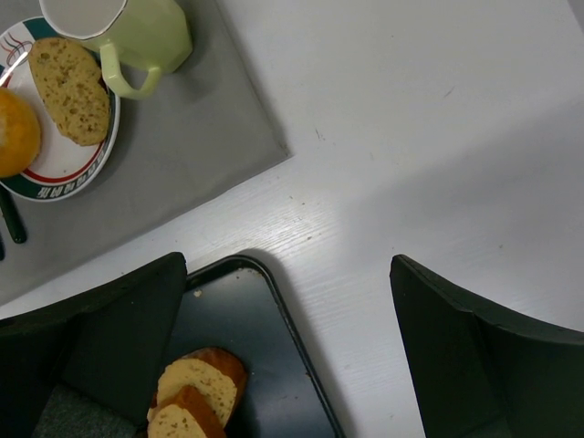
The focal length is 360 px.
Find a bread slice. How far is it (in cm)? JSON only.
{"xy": [66, 72], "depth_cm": 36.0}
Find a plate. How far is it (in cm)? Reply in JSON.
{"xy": [66, 166], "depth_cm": 40.1}
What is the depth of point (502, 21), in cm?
30.6
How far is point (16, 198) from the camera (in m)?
0.427
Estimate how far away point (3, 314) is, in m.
0.449
